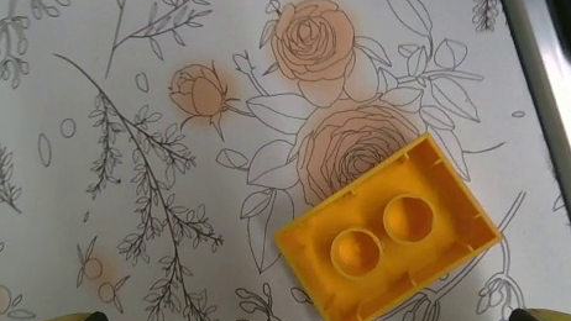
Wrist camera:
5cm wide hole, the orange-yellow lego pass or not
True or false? true
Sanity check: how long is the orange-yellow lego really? about 4.7cm
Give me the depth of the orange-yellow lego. about 12.3cm
